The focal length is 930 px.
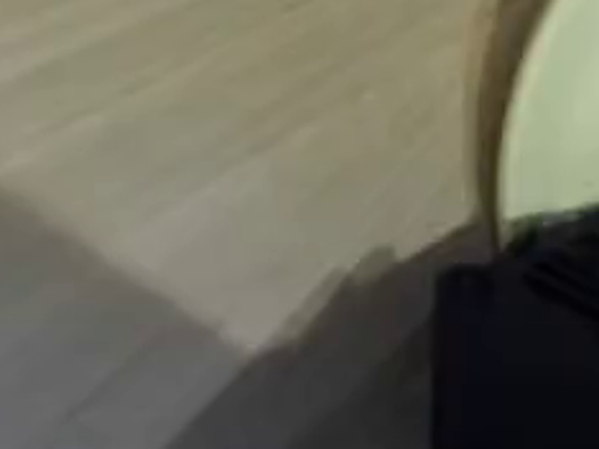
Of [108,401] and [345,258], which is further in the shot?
[345,258]

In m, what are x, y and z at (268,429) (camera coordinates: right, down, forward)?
(-0.004, 0.032, 0.150)

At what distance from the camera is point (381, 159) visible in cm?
16.4

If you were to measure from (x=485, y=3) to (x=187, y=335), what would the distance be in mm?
92

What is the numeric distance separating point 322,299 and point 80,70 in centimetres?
5.7

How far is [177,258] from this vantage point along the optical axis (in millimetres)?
135

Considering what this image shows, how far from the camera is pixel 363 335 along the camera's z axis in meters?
0.163

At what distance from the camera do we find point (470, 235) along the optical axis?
0.603ft

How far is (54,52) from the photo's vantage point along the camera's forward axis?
0.394 feet

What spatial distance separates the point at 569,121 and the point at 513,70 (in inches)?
0.93

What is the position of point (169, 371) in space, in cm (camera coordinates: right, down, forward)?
(-1.8, 2.0, 13.6)

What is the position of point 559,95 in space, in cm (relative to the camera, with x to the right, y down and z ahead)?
(5.5, -2.7, 18.9)

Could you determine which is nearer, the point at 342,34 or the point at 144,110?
the point at 144,110

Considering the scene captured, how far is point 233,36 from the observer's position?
139 mm

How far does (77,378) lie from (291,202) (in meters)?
0.043

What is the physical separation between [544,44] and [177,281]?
91 mm

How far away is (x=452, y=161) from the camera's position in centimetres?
17.8

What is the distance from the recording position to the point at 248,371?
0.146m

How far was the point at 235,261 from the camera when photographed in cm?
14.3

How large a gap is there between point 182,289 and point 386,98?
52mm
